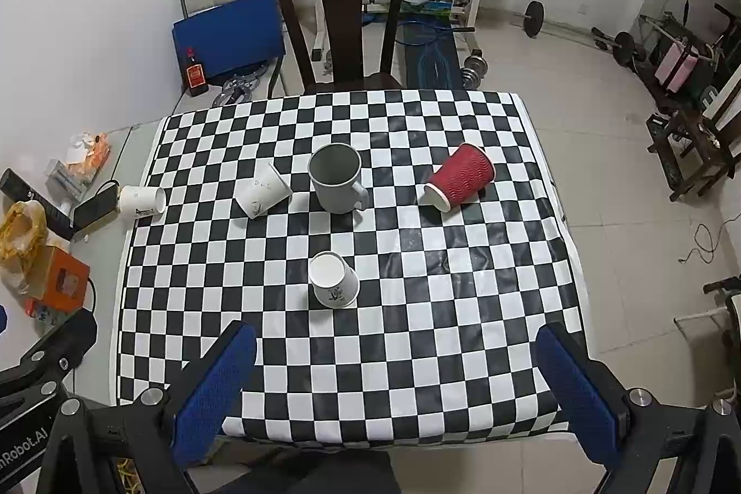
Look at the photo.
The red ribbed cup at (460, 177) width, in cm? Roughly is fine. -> Somewhere near 7 cm.
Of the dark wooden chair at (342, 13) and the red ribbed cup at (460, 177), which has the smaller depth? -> The closer one is the red ribbed cup.
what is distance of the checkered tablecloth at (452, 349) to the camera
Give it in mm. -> Maybe 471 mm.
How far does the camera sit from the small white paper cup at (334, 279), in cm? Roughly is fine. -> Its depth is about 43 cm.
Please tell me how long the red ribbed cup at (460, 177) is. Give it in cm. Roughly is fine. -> Around 12 cm, longest side.
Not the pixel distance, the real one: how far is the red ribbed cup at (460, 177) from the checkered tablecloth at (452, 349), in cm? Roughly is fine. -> Around 26 cm, point to point.
